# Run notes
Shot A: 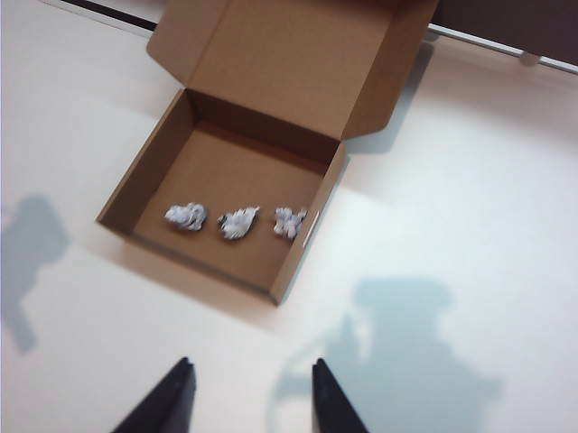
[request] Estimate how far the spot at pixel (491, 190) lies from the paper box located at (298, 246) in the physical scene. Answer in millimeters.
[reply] 233
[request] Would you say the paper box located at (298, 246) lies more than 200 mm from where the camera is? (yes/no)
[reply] yes
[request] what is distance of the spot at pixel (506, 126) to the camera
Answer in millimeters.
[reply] 485
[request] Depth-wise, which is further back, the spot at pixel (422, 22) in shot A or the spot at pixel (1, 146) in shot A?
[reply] spot at pixel (1, 146) in shot A
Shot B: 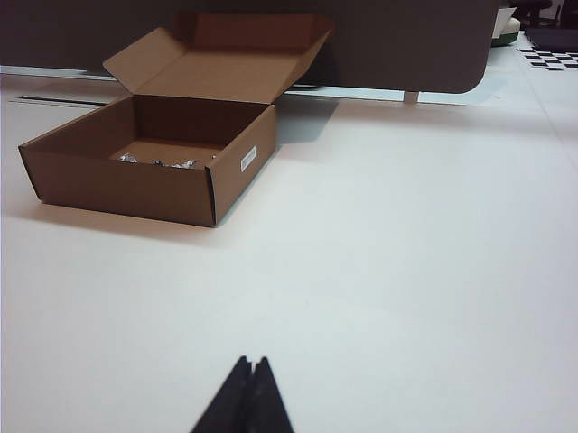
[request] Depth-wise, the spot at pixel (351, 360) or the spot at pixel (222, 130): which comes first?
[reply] spot at pixel (351, 360)
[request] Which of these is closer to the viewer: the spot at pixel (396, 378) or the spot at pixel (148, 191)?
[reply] spot at pixel (396, 378)
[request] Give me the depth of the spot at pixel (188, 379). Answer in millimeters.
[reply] 254
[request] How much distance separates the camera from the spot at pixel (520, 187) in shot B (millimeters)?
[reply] 443
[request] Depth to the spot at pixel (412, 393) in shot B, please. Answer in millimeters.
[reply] 243
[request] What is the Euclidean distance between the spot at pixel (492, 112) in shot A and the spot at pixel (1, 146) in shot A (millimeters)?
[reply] 625
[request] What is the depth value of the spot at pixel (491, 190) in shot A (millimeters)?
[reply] 461
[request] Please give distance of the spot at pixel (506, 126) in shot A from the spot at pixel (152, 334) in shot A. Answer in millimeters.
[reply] 465
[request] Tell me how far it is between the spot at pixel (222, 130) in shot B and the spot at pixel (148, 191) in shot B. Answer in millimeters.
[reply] 181
